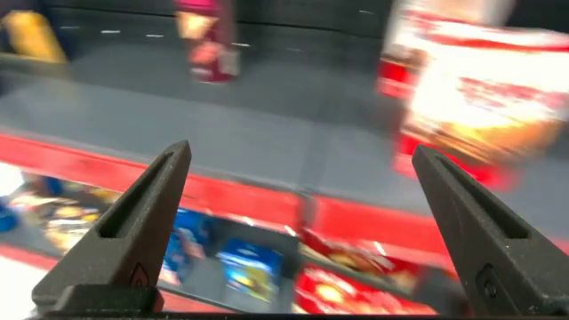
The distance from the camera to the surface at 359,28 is 47.6 cm.
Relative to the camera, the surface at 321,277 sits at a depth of 48.8 cm.
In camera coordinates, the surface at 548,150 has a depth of 33.2 cm.
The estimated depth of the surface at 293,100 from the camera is 41.1 cm.
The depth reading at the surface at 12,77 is 46.3 cm.
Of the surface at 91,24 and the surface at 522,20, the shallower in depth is the surface at 522,20.
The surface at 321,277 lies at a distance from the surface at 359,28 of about 42.1 cm.
